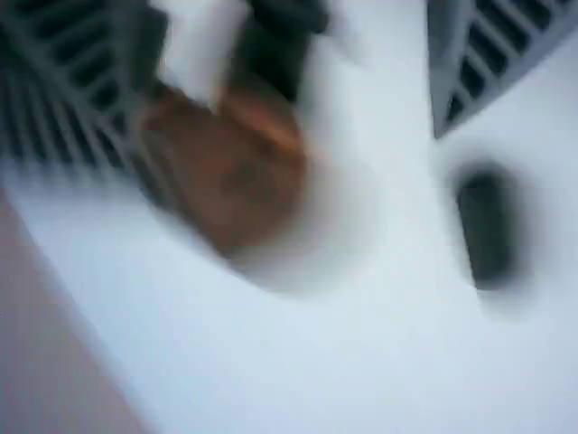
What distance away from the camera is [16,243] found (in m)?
0.176

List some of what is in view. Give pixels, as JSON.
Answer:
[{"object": "copper-headed bolt", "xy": [226, 173]}, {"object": "loose black sleeve", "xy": [488, 226]}, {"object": "white sheet", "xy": [361, 362]}]

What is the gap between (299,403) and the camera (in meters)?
0.202

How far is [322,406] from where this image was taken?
0.207 m

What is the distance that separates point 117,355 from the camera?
7.03 inches

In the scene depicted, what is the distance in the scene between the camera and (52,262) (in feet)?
0.595

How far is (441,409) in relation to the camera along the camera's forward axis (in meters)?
0.239

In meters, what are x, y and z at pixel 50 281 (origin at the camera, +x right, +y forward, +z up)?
(-0.099, 0.178, -0.030)

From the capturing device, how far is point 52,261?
0.181 meters

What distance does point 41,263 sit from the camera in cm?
17.9
